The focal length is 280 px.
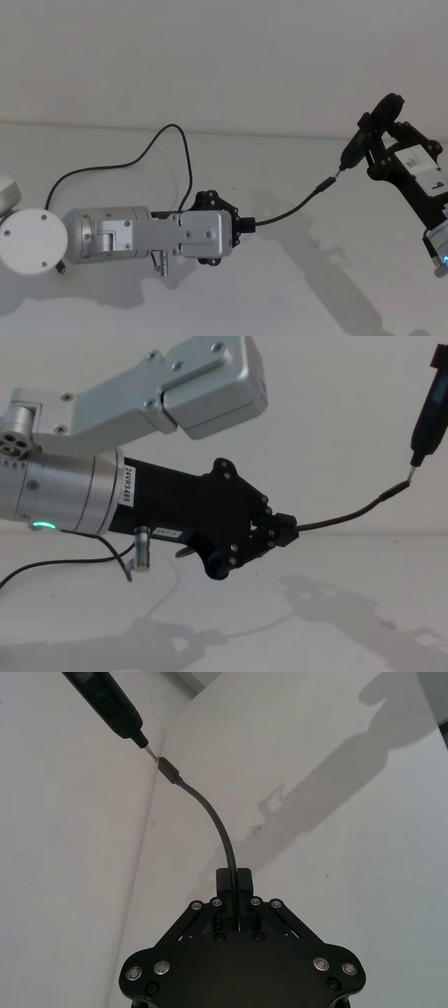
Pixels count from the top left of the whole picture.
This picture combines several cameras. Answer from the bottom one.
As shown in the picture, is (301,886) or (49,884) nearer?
(301,886)

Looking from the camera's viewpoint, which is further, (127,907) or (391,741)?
(127,907)

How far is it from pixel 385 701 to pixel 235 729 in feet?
0.978

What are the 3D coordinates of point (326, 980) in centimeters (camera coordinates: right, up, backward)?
(3.8, -5.2, -10.1)

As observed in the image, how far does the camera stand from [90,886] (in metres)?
0.520

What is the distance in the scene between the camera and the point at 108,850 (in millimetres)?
583

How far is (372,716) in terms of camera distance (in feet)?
1.091

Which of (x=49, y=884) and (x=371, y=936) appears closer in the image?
(x=371, y=936)

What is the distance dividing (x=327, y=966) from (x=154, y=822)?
1.868 feet

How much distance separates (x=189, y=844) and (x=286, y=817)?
0.191m

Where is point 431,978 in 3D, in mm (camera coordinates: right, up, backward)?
(148, -97, -194)

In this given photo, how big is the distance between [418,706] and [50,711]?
0.669m

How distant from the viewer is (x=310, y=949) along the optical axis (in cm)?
11.4

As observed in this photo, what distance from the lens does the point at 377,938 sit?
226mm

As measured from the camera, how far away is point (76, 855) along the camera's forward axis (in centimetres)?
52.2

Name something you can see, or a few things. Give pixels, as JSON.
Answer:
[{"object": "cord", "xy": [222, 833]}]

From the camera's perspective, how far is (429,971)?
0.196 meters

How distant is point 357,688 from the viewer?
1.222 ft
